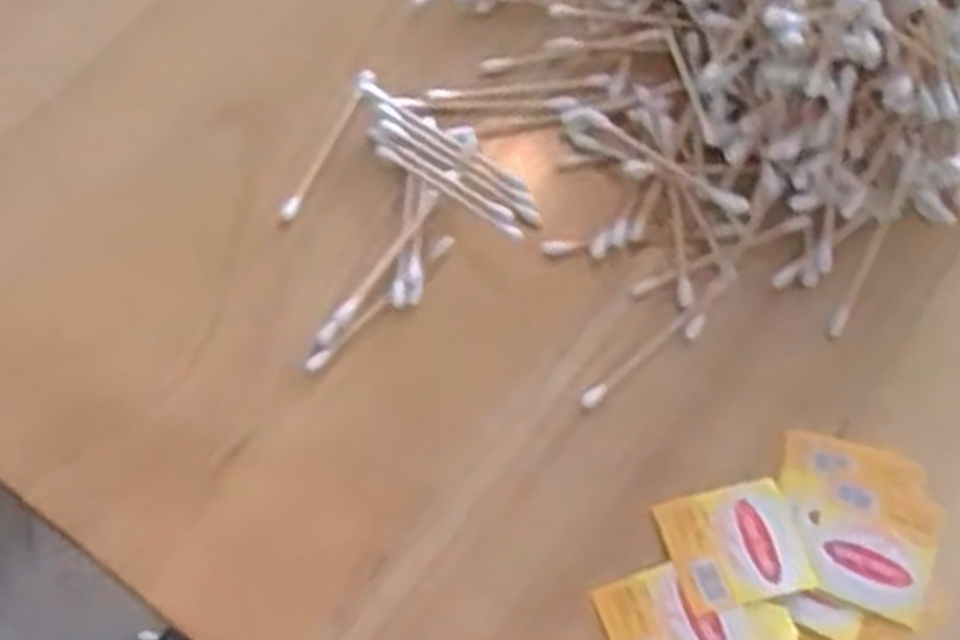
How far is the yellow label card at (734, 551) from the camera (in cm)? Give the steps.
Edge pixels: (669, 561), (794, 519)
Real size ≈ 4.3 cm
Apparent size = √((794 - 669)² + (561 - 519)²) = 132 px
Focal length ≈ 1280 px
Depth = focal length · real size / apparent size = 1280 · 4.3 / 132 = 41.7 cm
